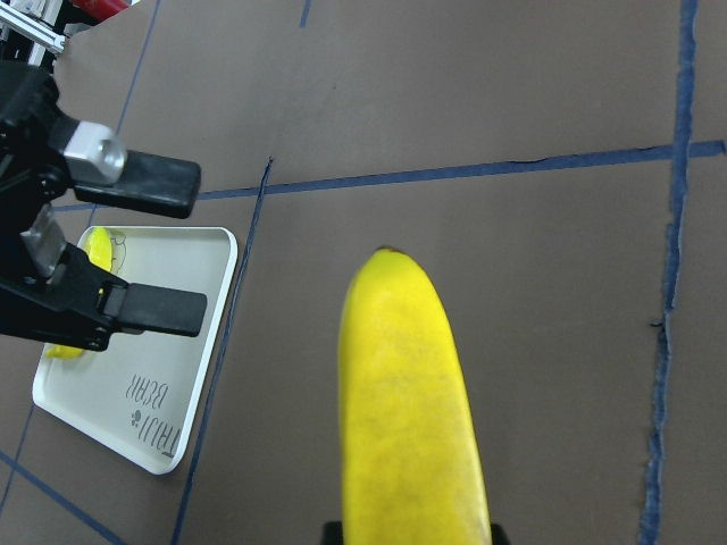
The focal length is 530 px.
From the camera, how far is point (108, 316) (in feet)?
0.967

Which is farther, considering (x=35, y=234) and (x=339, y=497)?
(x=339, y=497)

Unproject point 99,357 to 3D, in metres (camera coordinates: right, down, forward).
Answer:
(-0.349, 0.114, 0.691)

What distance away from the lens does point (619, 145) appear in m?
0.355

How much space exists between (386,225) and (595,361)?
20.6cm

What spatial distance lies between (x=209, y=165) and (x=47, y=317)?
418 mm

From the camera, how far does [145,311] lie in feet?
0.994

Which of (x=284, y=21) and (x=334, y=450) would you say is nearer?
(x=334, y=450)

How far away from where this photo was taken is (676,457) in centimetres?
28.9

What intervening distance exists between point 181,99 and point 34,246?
1.912ft

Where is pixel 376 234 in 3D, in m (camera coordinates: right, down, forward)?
(0.010, -0.032, 0.465)

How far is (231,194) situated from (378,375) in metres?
0.526

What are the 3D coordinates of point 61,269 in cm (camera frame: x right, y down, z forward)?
(-16.1, -0.1, 27.8)

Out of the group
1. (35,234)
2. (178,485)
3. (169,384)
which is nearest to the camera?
(35,234)

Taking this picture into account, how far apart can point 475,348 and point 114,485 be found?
0.464 meters

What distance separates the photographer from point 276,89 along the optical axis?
61.9 centimetres

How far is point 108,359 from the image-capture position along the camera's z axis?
676 millimetres

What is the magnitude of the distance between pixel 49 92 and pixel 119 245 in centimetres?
59.6

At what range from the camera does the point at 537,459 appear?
1.090 feet

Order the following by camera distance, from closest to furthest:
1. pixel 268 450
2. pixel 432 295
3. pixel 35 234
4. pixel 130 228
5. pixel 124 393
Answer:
pixel 432 295, pixel 35 234, pixel 268 450, pixel 124 393, pixel 130 228

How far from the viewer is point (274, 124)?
60.3 centimetres

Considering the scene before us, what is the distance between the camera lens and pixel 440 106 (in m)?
0.461

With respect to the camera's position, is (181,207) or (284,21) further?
(284,21)
